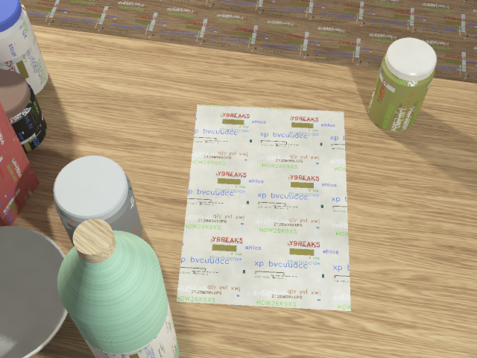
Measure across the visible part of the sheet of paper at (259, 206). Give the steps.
Physical size ≈ 20.9 cm
Edges: (187, 203), (347, 211)
Size in the image = √((347 - 187)² + (211 - 203)²) = 160 px
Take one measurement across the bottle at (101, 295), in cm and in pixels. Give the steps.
Physical size ≈ 8.5 cm
Edges: (63, 304), (163, 281)
Size in the image = √((163 - 63)² + (304 - 281)²) = 103 px
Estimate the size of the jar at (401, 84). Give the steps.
Physical size ≈ 13.1 cm
Edges: (387, 129), (417, 39)
Size in the image = √((417 - 387)² + (129 - 39)²) = 95 px
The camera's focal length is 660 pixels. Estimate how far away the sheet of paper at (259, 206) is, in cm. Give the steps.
Depth = focal length × physical size / size in the image = 660 × 20.9 / 160 = 86.2 cm
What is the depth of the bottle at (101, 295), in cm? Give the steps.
Depth = focal length × physical size / size in the image = 660 × 8.5 / 103 = 54.5 cm
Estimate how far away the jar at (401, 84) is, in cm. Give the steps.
Depth = focal length × physical size / size in the image = 660 × 13.1 / 95 = 91.0 cm
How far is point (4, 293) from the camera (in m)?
0.798
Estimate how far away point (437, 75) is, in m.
1.911
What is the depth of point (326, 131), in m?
0.929
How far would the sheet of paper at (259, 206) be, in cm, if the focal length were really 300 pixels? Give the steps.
Depth = focal length × physical size / size in the image = 300 × 20.9 / 160 = 39.2 cm
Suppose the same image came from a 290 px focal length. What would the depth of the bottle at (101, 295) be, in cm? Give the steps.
Depth = focal length × physical size / size in the image = 290 × 8.5 / 103 = 23.9 cm
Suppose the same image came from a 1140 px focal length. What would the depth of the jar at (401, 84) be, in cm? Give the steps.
Depth = focal length × physical size / size in the image = 1140 × 13.1 / 95 = 157.2 cm
